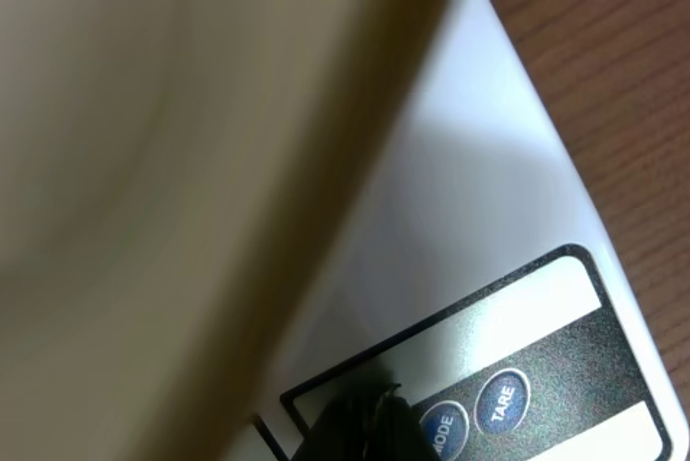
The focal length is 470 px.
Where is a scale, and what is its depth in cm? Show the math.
Pixel: (472, 305)
Edges: (333, 257), (688, 441)
Size in the image = sqrt((688 - 333)^2 + (441 - 257)^2) = 400 px
True size ≈ 8.6 cm
Distance = focal length * true size / size in the image = 470 * 8.6 / 400 = 10.1 cm
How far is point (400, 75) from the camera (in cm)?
9.0
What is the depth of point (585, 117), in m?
0.111
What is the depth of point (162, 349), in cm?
9.1
